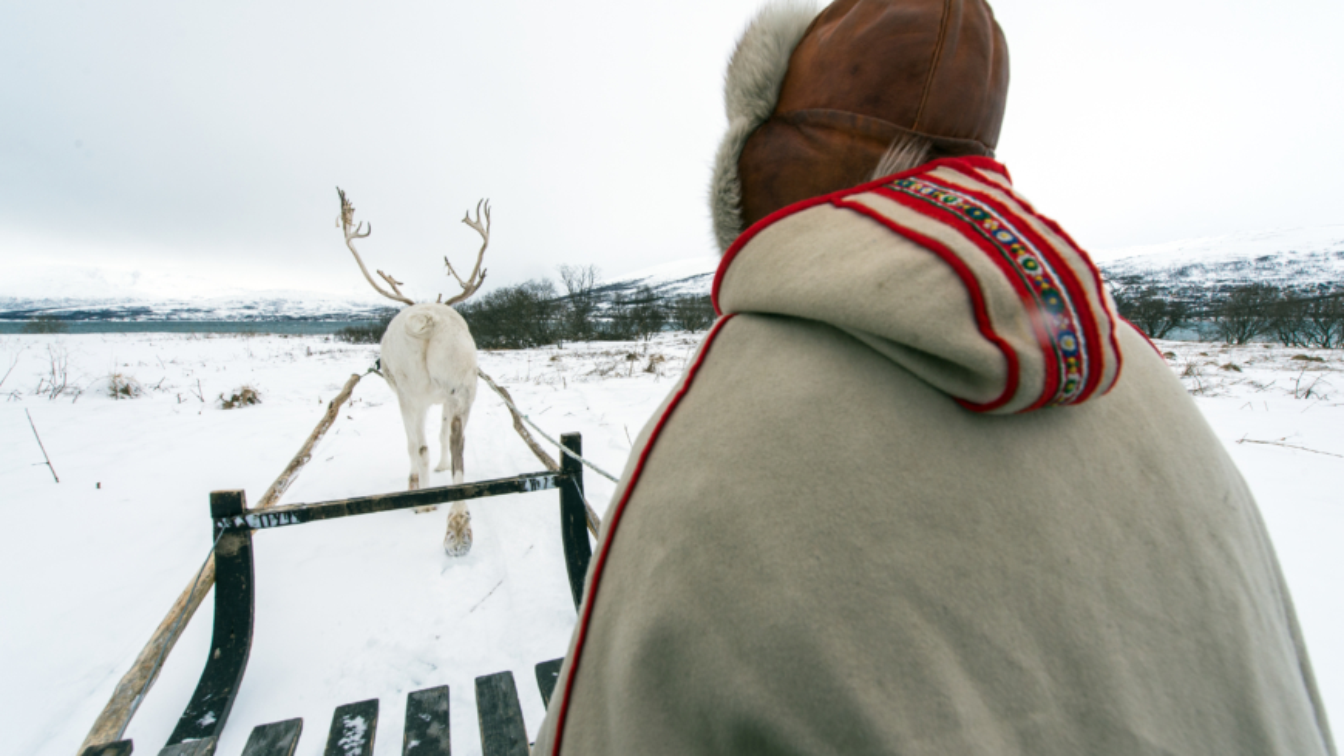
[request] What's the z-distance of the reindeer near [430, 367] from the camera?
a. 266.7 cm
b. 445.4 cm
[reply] a. 266.7 cm
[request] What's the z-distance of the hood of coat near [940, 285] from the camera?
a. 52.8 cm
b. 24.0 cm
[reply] a. 52.8 cm
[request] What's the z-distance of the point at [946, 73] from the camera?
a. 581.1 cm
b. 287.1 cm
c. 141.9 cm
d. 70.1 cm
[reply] d. 70.1 cm
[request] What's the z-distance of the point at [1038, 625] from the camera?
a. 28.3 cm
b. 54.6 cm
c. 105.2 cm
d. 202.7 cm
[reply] b. 54.6 cm
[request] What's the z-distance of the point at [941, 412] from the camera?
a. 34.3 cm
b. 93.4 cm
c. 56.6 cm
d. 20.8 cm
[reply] c. 56.6 cm
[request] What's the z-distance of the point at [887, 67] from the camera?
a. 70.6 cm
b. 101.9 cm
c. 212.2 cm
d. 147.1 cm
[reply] a. 70.6 cm
